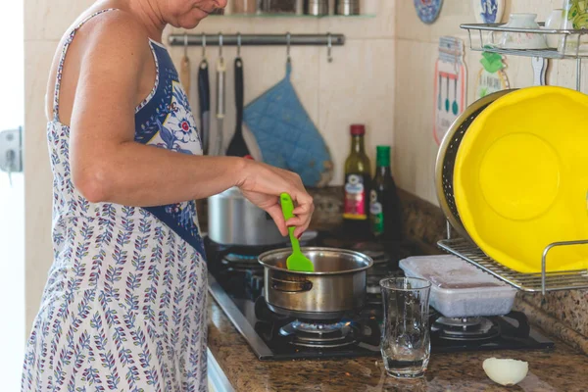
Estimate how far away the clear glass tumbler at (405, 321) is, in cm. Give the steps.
Endpoints: (405, 276), (405, 378)
Physical span ~ 14.7 cm
Span in the image = 378 - 276 = 102 px
Focal length ~ 1460 px
Depth = focal length * physical span / span in the image = 1460 * 14.7 / 102 = 210.4 cm
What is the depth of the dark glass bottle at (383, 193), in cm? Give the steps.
Endpoints: (379, 145), (386, 240)
Physical span ~ 19.7 cm
Span in the image = sqrt((386 - 379)**2 + (240 - 145)**2) = 95 px
Depth = focal length * physical span / span in the image = 1460 * 19.7 / 95 = 302.8 cm
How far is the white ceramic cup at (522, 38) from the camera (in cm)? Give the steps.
Endpoints: (499, 40), (546, 40)
Physical span ~ 6.6 cm
Span in the image = 546 - 499 = 47 px
Depth = focal length * physical span / span in the image = 1460 * 6.6 / 47 = 205.0 cm
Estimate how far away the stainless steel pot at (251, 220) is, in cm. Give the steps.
Endpoints: (208, 237), (286, 237)
Physical span ~ 14.8 cm
Span in the image = 286 - 208 = 78 px
Depth = focal length * physical span / span in the image = 1460 * 14.8 / 78 = 277.0 cm
